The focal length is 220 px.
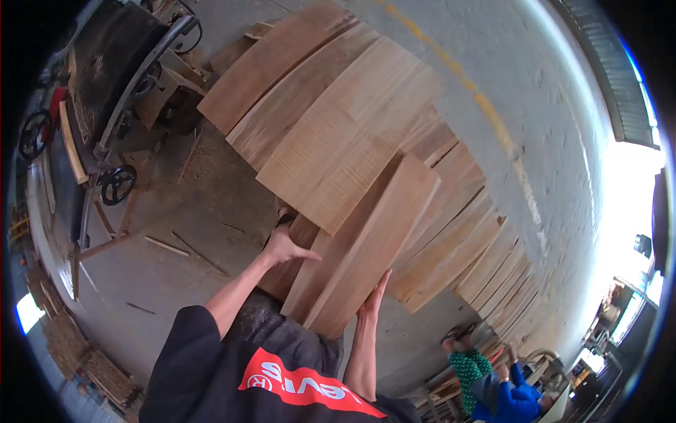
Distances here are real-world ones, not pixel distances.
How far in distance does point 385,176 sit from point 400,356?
167.0cm

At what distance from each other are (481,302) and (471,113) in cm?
121.2

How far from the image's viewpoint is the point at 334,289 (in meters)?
0.511

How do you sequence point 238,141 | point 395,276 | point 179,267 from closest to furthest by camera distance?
point 238,141 < point 395,276 < point 179,267

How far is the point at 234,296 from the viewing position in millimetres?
392

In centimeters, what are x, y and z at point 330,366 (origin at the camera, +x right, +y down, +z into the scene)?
(-1.8, 36.6, 46.3)

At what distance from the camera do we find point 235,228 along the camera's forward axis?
120.1 centimetres

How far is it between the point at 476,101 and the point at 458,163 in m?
0.917

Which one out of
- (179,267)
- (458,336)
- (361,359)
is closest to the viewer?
(361,359)

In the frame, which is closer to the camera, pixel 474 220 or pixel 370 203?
pixel 370 203

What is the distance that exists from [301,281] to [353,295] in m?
0.139

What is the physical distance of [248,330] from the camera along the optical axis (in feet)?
1.356

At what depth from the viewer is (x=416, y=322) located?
1480mm

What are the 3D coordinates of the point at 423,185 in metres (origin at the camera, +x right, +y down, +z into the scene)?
(0.219, -0.091, 0.517)

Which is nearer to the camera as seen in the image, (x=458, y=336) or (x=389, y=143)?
(x=389, y=143)

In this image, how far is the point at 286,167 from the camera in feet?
1.546

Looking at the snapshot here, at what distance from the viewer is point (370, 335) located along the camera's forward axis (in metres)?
0.494

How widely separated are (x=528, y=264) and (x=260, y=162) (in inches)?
64.85

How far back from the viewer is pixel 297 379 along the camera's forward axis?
0.260m

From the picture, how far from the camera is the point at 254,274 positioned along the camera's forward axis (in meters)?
0.440

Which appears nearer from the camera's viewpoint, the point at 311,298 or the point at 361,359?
the point at 361,359

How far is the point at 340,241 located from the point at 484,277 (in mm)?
998

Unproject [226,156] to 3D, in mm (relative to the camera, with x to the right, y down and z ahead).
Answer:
(-659, -383, 1117)
